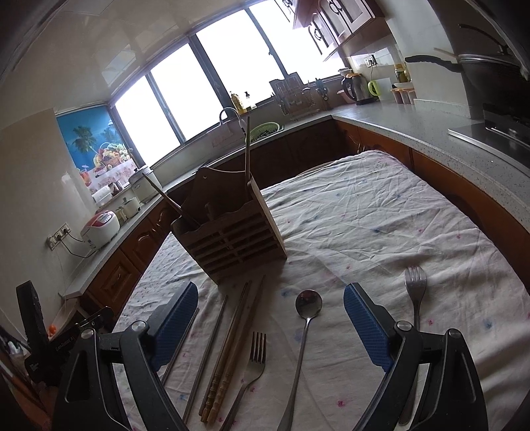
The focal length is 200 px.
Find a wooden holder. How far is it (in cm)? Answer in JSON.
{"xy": [241, 238], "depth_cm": 31.4}
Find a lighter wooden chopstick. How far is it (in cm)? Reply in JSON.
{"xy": [231, 365], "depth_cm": 20.8}
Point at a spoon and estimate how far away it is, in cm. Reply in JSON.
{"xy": [308, 303], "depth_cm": 23.4}
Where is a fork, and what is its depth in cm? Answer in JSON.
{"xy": [258, 349], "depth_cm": 21.4}
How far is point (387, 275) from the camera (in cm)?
22.0
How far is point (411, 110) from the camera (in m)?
0.596
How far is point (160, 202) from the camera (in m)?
1.468
